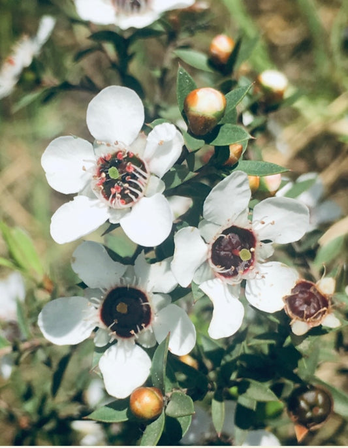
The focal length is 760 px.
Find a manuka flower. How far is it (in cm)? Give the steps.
Location: (237, 251)
Edges: (209, 333), (247, 176)
Apparent size = sqrt((247 - 209)^2 + (333 - 176)^2) = 162 px
Actual size: about 1.9 cm
Depth = focal length * actual size / apparent size = 760 * 1.9 / 162 = 8.9 cm
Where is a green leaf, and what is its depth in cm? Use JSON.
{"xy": [160, 365], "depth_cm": 8.7}
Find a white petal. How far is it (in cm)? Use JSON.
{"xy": [223, 309], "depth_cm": 9.0}
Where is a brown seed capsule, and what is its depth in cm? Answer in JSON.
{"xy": [309, 406], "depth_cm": 9.8}
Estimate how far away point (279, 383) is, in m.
0.11
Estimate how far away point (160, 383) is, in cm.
8.8
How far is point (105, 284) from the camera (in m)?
0.10
